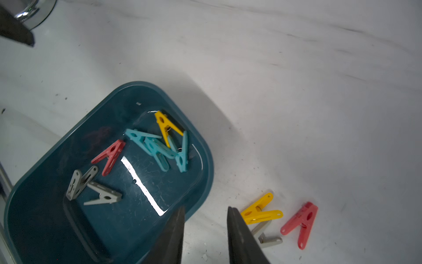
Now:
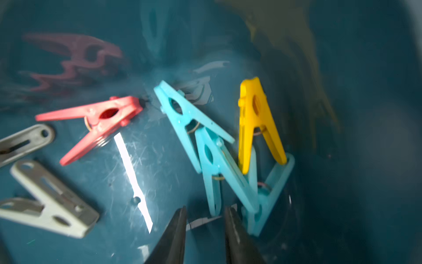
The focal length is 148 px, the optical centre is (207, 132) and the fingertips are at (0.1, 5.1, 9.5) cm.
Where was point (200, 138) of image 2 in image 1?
[146, 142]
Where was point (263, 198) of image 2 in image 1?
[180, 153]
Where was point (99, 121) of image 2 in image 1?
[110, 153]
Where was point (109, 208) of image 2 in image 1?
[125, 189]
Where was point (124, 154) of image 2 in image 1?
[124, 163]
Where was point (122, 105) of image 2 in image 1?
[116, 143]
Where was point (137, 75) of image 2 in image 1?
[119, 131]
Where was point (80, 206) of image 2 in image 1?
[113, 192]
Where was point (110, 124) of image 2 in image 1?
[114, 152]
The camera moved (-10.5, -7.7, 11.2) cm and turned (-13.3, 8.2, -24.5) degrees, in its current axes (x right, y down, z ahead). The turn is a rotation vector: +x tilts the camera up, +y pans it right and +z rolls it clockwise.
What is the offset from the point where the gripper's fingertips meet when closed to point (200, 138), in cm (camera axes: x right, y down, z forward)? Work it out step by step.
Match in image 1: (146, 142)
Lens distortion: small
With the camera's turn undone = (146, 142) rotated by (13.3, -8.2, 24.5) degrees = (127, 74)
Disparity in x = 127 - 200 = -73 px
Pixels from centre = 127 - 207 = -80 px
Depth = (focal length × move right - pixels from centre × move ahead) / disparity = (148 × (-10.5) - (-80) × 11.2) / (-73) = (-1554 - (-896)) / (-73) = -658 / (-73) = 9.0 cm
Right of the camera = (x - centre x) × depth / focal length = (200 - 207) × 9.0 / 148 = -0.4 cm
Down from the camera = (y - centre y) × depth / focal length = (138 - 132) × 9.0 / 148 = 0.4 cm
Offset = (right, down, depth) - fingertips = (-0.4, 0.4, 9.0) - (0.1, 5.1, 9.5) = (-0.5, -4.7, -0.5) cm
Between the fingers? no
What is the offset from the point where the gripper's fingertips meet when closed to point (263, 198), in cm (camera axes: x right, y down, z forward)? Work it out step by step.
Match in image 1: (180, 153)
Lens distortion: small
With the camera's turn undone = (180, 153) rotated by (13.3, -8.2, 24.5) degrees = (159, 101)
Disparity in x = 159 - 263 = -104 px
Pixels from centre = 159 - 207 = -48 px
Depth = (focal length × move right - pixels from centre × move ahead) / disparity = (148 × (-10.5) - (-48) × 11.2) / (-104) = (-1554 - (-537.6)) / (-104) = -1016.4 / (-104) = 9.8 cm
Right of the camera ≈ 3.7 cm
Down from the camera ≈ 4.1 cm
Offset = (right, down, depth) - fingertips = (3.7, 4.1, 9.8) - (0.1, 5.1, 9.5) = (3.6, -1.0, 0.3) cm
Between the fingers? maybe
